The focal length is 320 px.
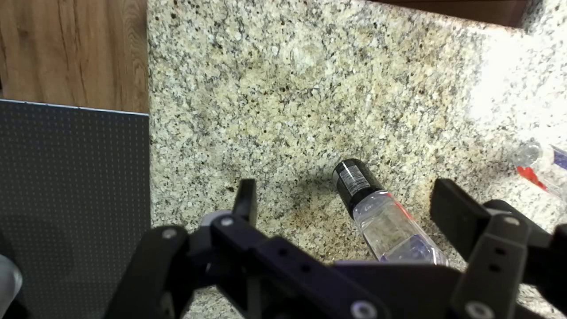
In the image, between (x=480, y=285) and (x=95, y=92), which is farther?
(x=95, y=92)

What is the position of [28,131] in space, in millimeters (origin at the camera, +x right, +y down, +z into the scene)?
(-1033, -115, 1305)

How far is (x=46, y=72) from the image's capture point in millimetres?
1231

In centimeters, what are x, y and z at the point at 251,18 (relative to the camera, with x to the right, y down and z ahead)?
(-4.7, -19.6, 45.0)

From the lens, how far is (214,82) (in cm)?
48.1

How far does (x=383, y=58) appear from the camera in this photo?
0.497 meters

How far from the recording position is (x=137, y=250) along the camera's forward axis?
100 mm

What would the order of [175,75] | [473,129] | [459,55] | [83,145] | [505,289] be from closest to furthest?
[505,289] < [175,75] < [459,55] < [473,129] < [83,145]

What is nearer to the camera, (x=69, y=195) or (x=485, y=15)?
(x=485, y=15)

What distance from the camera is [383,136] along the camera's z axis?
0.554 m

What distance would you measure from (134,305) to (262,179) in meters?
0.482

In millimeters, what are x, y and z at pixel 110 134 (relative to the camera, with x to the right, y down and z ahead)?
(-727, -108, 1353)

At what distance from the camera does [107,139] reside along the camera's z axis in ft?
4.462

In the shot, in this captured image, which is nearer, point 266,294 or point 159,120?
point 266,294

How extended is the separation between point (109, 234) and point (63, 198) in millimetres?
258

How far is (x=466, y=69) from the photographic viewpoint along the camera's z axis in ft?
1.705

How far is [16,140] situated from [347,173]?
143.2cm

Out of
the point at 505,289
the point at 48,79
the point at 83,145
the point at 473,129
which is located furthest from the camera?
the point at 83,145

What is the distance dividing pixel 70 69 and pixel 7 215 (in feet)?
2.469

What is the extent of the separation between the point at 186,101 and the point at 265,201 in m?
0.217

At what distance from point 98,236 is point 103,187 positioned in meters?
0.276

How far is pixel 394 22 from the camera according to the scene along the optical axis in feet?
1.559

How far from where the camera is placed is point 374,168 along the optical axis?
1.899 feet
